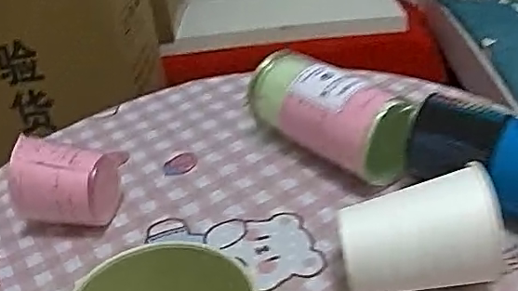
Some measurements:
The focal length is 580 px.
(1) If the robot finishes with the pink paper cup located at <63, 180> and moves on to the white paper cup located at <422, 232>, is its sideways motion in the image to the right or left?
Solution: right
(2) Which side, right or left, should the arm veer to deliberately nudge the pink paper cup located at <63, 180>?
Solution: left
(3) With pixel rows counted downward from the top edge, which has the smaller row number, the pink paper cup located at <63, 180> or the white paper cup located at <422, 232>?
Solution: the pink paper cup
